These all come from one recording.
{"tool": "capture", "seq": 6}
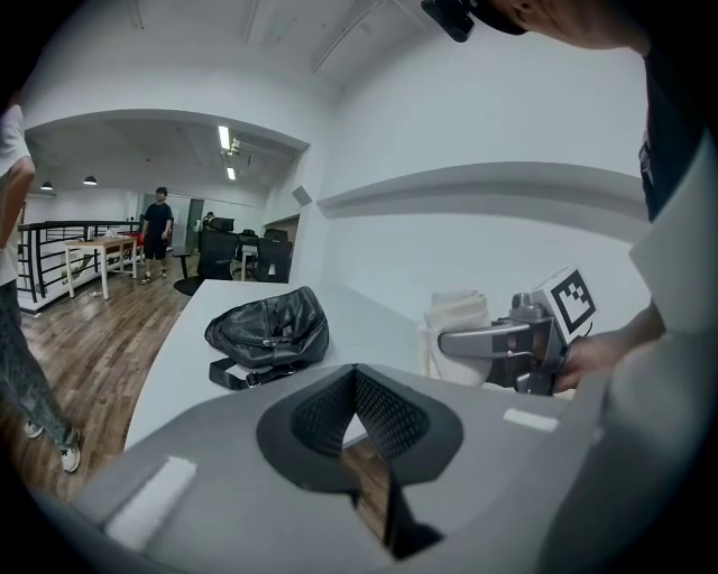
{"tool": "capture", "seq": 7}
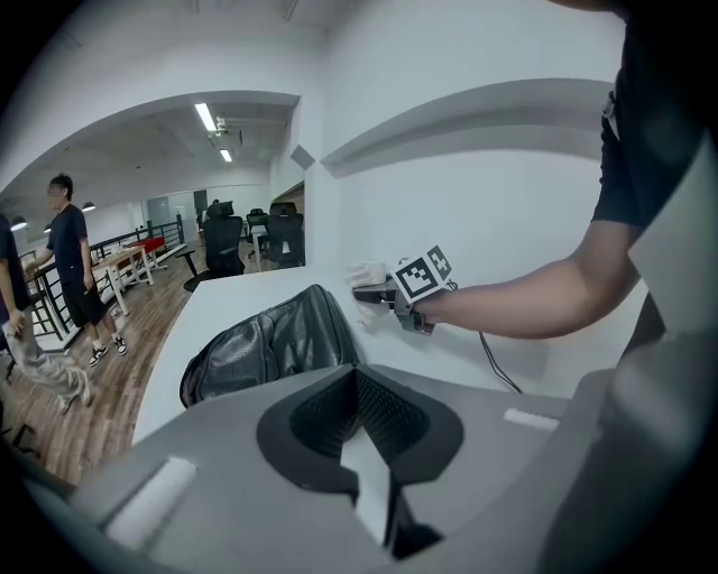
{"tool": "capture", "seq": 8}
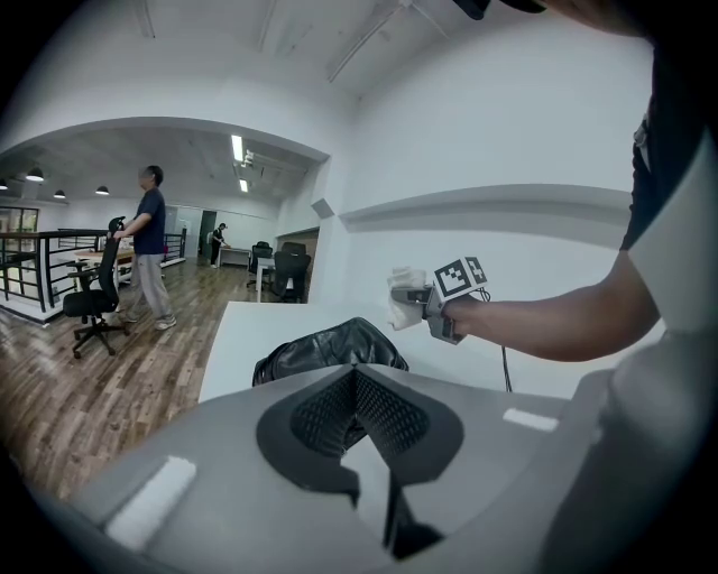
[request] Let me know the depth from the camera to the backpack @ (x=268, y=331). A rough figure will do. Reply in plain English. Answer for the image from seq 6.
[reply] That's 16 inches.
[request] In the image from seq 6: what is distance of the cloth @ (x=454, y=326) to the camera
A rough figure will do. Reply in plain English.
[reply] That's 7 inches.
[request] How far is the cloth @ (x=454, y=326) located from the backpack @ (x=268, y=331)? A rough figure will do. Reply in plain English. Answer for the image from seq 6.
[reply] ~16 inches
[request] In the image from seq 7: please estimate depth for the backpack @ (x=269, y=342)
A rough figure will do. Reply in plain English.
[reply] 11 inches, roughly.
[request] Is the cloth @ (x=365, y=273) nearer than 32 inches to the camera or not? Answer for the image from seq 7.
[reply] yep
